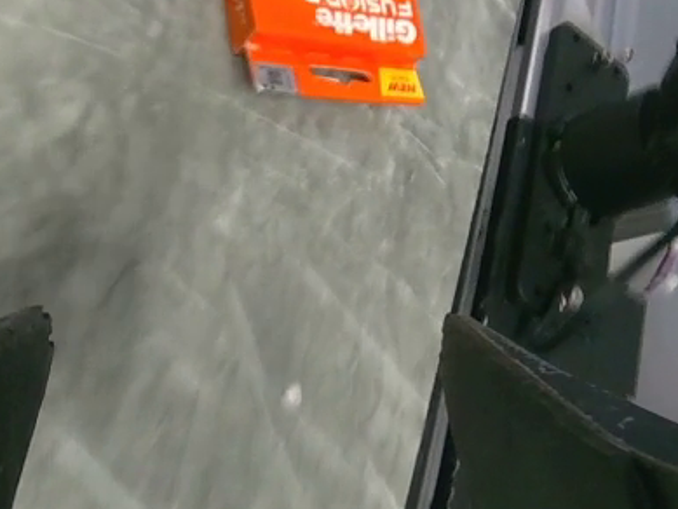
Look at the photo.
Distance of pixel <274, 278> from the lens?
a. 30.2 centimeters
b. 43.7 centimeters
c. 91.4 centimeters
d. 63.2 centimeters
a

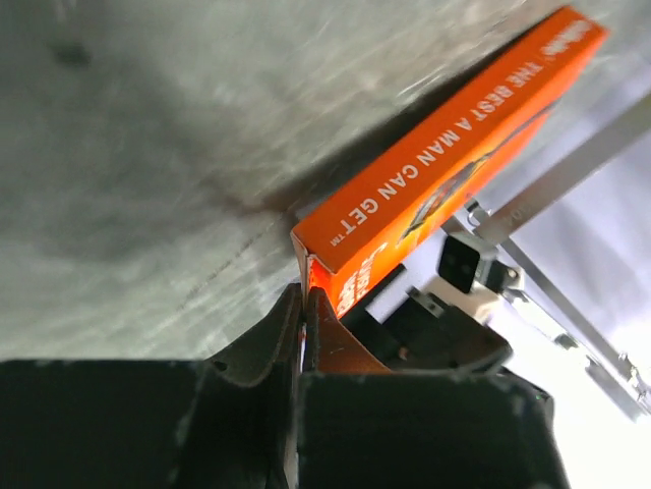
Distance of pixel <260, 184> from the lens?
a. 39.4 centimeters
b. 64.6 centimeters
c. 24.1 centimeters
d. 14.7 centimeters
d

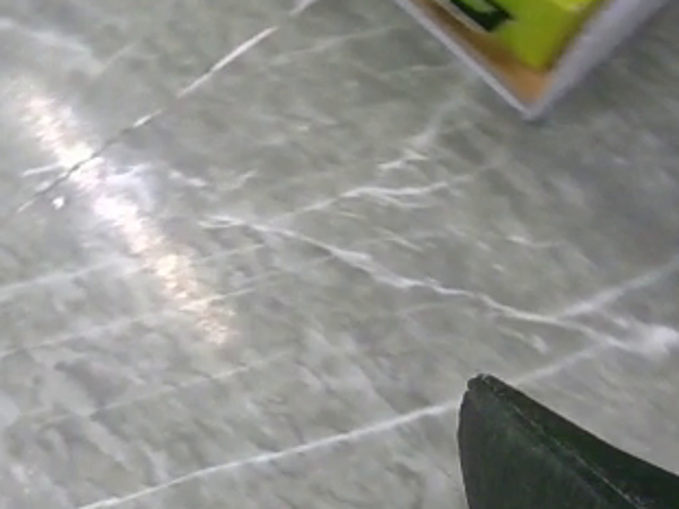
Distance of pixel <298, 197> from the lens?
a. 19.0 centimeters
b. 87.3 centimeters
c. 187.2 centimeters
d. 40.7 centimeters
d

